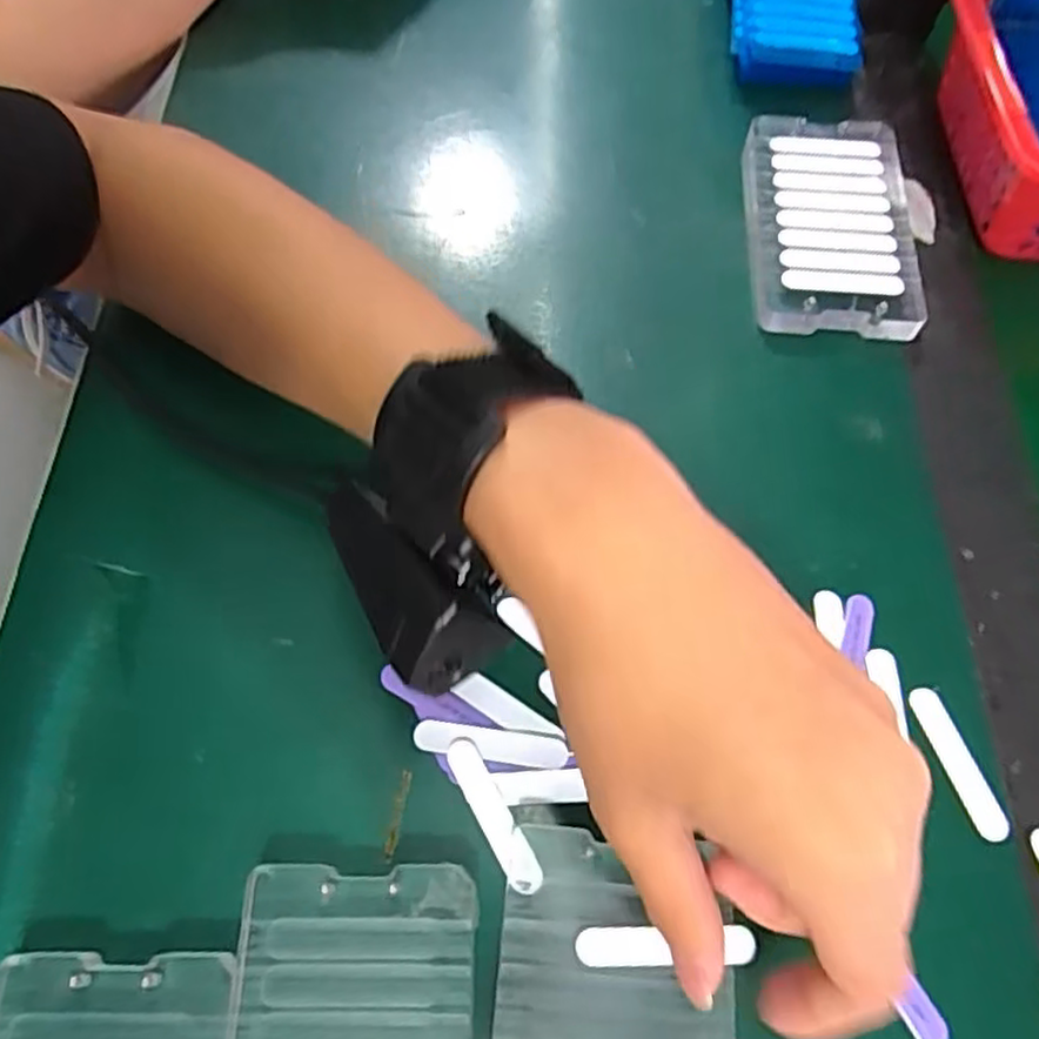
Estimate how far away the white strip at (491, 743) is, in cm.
26.9
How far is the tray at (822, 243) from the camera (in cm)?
36.4
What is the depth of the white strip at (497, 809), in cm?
25.7
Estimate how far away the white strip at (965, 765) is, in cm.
27.1
